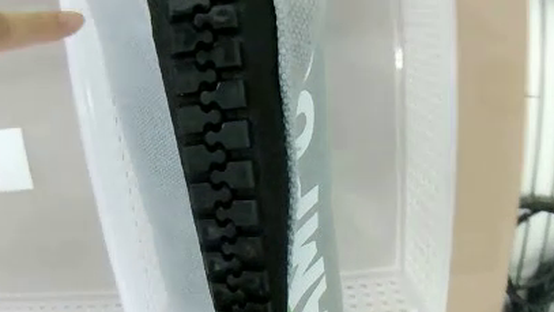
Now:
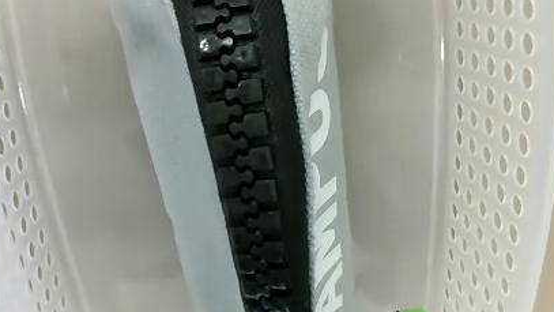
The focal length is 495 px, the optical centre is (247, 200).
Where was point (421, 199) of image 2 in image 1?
[389, 112]
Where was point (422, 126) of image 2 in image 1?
[387, 61]
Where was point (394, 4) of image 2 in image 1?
out of view
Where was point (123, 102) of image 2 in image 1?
hidden
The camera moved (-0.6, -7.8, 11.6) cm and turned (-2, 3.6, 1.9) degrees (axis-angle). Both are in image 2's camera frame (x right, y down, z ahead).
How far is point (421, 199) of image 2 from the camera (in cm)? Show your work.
In image 1: (389, 112)
Lens distortion: too large to triangulate
Estimated depth ≈ 23.1 cm
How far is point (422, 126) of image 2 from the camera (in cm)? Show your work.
In image 1: (387, 61)
Lens distortion: too large to triangulate
Estimated depth ≈ 21.5 cm
